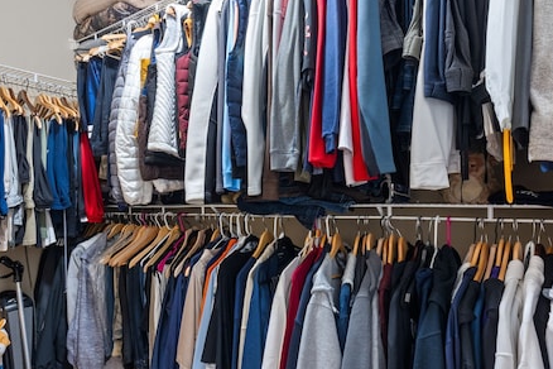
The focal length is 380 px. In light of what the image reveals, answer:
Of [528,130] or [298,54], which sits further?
[298,54]

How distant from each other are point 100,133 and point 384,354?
175 centimetres

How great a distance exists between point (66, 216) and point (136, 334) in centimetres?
87

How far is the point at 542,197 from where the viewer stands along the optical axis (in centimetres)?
111

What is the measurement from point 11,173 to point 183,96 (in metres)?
1.14

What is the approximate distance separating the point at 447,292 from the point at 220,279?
834mm

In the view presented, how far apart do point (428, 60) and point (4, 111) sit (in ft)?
7.06

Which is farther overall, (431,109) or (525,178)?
(525,178)

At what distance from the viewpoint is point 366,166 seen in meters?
1.08

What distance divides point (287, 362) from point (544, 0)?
120cm

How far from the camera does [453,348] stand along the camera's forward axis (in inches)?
38.5

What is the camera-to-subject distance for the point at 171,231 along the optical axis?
213cm

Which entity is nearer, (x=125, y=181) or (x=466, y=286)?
(x=466, y=286)

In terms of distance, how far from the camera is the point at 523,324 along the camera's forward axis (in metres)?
0.90

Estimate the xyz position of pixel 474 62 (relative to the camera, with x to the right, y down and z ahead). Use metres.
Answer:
(0.49, -0.30, 0.95)

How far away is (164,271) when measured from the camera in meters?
1.83

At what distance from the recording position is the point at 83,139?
7.73 ft

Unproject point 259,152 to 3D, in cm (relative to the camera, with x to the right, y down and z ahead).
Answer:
(-6, -11, 130)

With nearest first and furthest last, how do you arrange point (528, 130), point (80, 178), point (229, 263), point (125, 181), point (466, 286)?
point (528, 130)
point (466, 286)
point (229, 263)
point (125, 181)
point (80, 178)

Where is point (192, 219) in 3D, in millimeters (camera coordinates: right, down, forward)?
(-516, 219, 2366)

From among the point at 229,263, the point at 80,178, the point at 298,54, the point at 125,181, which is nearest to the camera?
the point at 298,54

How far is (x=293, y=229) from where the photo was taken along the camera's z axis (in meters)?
2.00

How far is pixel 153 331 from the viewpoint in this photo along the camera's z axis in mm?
1859
